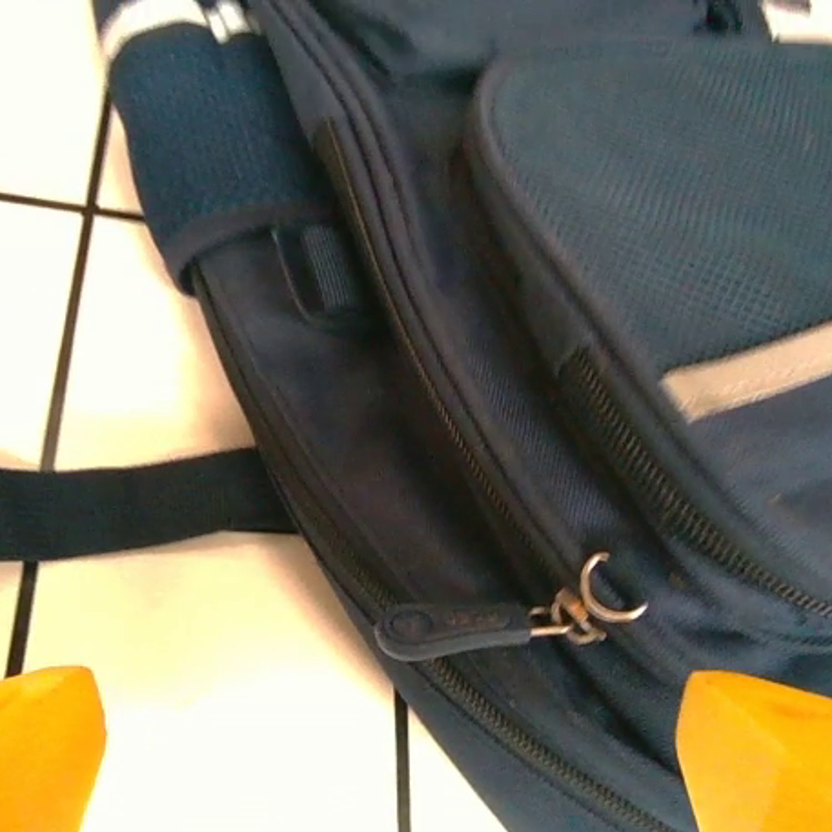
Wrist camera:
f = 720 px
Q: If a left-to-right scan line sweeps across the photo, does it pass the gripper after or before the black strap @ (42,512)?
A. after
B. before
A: A
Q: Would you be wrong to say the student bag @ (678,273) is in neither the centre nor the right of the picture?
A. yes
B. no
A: A
